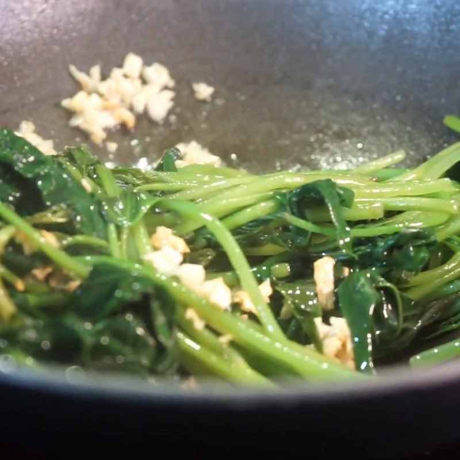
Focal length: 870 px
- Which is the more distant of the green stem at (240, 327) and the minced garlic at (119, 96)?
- the minced garlic
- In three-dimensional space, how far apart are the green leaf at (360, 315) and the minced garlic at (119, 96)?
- 14.1 cm
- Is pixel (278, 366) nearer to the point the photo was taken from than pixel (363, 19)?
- yes
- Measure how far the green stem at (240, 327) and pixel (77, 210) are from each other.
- 5.9 cm
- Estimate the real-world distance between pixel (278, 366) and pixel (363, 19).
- 16.3 cm
